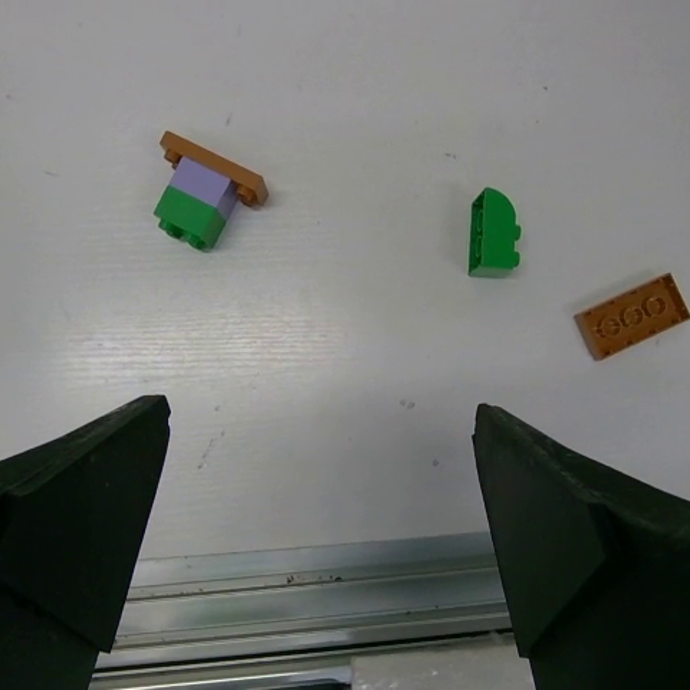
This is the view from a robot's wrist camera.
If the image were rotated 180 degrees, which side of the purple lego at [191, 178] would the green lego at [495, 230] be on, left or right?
left
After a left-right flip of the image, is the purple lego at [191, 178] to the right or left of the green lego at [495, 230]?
right
